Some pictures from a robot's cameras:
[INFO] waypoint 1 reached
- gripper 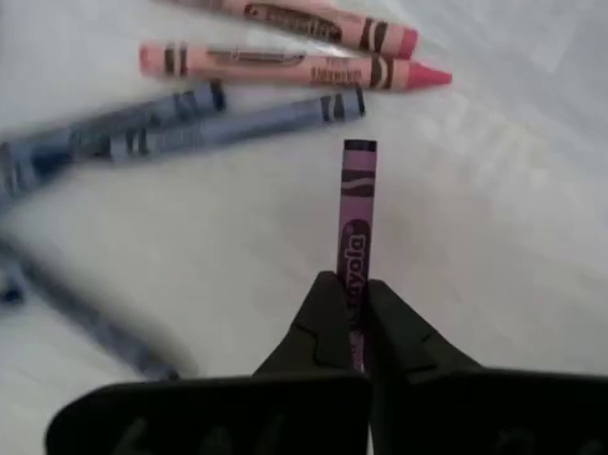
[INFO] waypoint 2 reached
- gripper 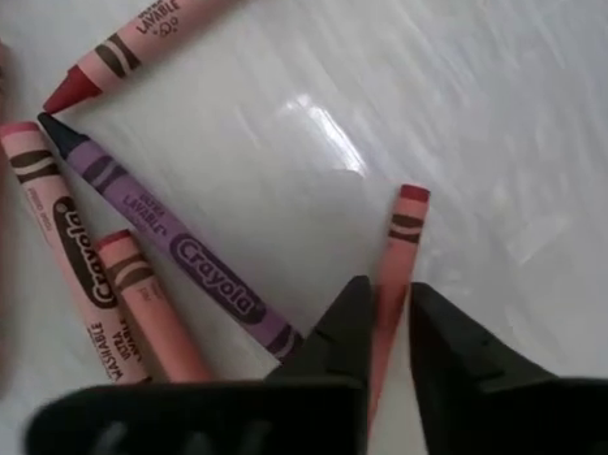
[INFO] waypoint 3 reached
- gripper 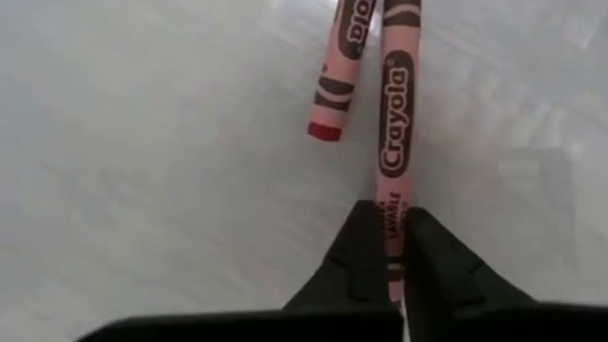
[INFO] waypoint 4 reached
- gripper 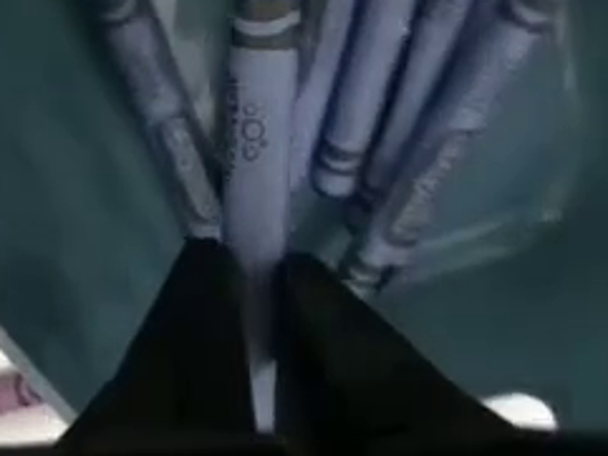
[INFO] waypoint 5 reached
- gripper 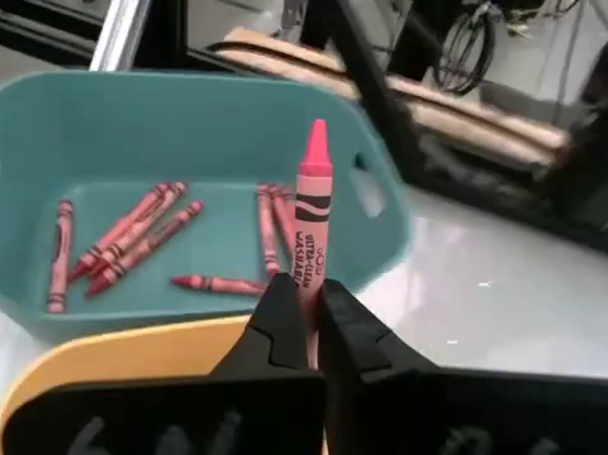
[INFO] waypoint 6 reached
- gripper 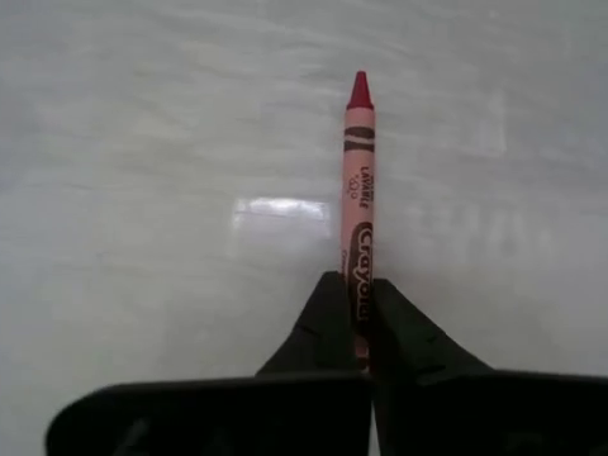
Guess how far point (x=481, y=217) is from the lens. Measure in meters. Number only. 0.095
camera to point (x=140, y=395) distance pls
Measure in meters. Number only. 0.035
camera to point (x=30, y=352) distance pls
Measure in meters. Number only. 0.100
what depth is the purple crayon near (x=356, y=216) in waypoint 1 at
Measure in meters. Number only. 0.091
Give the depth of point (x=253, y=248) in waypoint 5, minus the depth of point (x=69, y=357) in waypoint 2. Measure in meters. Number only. 0.153
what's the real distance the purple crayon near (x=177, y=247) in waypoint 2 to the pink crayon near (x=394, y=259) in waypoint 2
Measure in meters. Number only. 0.053
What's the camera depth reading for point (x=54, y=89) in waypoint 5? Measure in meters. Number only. 0.212
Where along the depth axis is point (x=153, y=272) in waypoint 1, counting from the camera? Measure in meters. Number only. 0.139
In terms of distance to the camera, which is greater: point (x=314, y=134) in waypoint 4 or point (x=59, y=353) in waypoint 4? point (x=314, y=134) in waypoint 4
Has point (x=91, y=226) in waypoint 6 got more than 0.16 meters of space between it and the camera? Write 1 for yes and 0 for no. 0
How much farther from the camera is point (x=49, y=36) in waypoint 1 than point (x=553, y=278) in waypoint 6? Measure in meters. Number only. 0.034
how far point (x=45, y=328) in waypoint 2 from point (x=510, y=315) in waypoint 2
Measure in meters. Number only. 0.117
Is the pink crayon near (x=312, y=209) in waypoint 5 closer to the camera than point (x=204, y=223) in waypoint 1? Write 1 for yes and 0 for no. 1
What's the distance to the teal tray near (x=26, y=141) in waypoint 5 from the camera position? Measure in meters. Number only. 0.207
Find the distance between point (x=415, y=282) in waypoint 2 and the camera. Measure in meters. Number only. 0.100
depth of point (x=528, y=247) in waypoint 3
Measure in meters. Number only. 0.092
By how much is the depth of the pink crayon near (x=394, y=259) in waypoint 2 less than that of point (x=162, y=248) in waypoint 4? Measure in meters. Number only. 0.047
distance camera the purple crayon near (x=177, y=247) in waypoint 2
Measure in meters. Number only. 0.106
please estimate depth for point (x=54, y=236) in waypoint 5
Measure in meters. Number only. 0.229
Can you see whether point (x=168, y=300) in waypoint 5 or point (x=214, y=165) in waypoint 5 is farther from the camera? point (x=214, y=165) in waypoint 5
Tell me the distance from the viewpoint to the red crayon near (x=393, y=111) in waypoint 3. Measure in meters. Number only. 0.094
